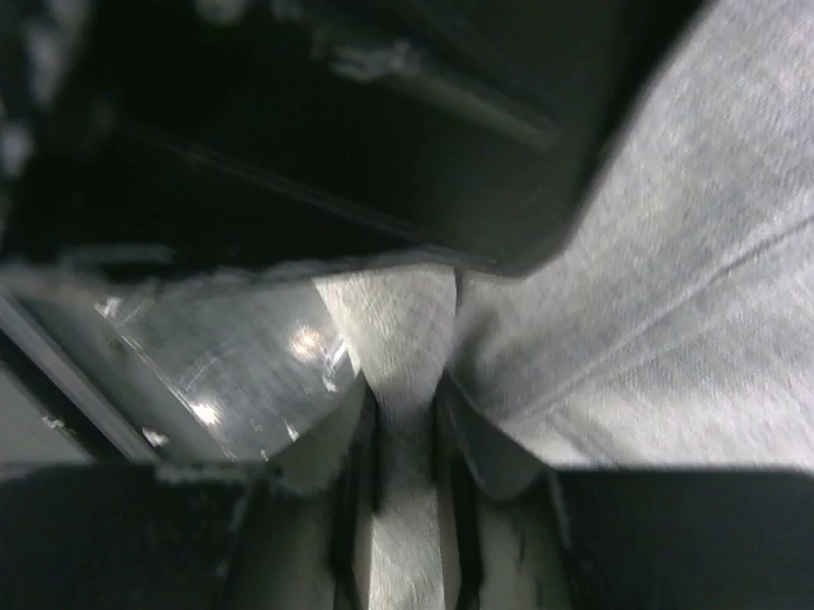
Measure how far the cloth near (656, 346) is from the gripper's fingertips. Report lengths in inches. Reply in plain English.

I'd put it at 3 inches.

